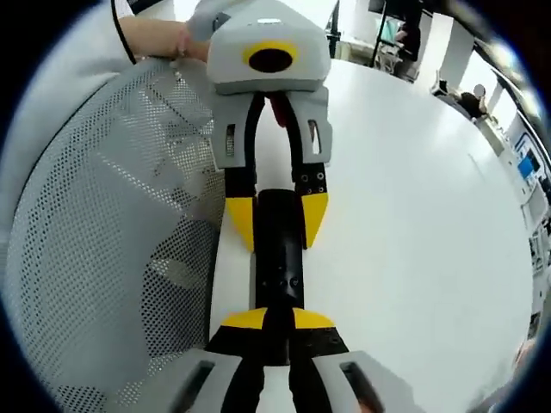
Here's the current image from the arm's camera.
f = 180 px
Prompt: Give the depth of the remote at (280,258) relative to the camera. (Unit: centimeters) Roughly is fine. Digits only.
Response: 14

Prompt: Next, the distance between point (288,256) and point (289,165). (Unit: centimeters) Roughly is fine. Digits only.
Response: 11

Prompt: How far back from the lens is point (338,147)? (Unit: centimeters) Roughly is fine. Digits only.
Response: 21

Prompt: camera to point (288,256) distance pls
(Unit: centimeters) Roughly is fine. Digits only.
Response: 14

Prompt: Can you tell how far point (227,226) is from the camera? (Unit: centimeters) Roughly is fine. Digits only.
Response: 16

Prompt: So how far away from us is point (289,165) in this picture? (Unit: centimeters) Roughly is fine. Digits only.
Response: 20

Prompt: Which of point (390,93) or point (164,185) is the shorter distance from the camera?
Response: point (164,185)

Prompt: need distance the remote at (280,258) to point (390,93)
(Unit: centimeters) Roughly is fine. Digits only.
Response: 53

